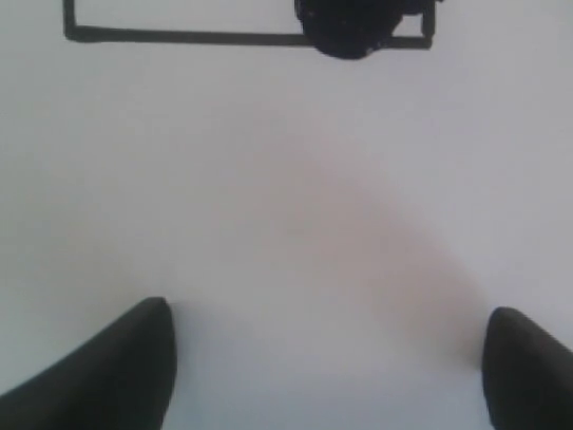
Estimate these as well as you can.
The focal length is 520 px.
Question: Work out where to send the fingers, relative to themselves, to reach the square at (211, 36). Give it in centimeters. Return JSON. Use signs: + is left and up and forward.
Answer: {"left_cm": 2.7, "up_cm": 7.2, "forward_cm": 2.5}

